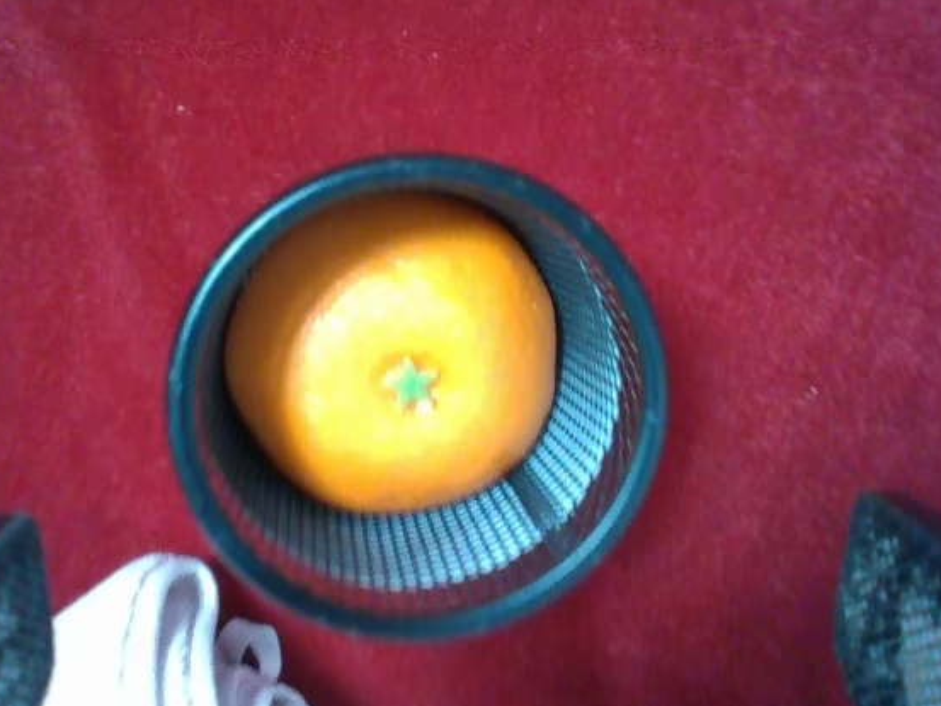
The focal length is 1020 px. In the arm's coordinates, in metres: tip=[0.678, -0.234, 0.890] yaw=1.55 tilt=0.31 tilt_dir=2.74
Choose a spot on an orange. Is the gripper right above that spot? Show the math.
Orange: at (392, 339)
Spot straight below the gripper: (380, 418)
Error right in the picture ≈ 0.003 m
Error up in the picture ≈ 0.016 m
Picture right, in the arm's axes = (cos(yaw), sin(yaw)) = (cos(1.55), sin(1.55)) = (0.021, 1.000)
Picture up, in the arm's axes = (-sin(yaw), cos(yaw)) = (-1.000, 0.021)
Move = error right · picture right + error up · picture up = 0.003 · (0.021, 1.000) + 0.016 · (-1.000, 0.021) = (-0.016, 0.003) m
Goal = tip + move = (0.678, -0.234) + (-0.016, 0.003) = (0.662, -0.231) m
Distance to move = √((-0.016)² + 0.003²) = 0.016 m
Lined up (within 0.02 m)? 0.016 < 0.02, so yes
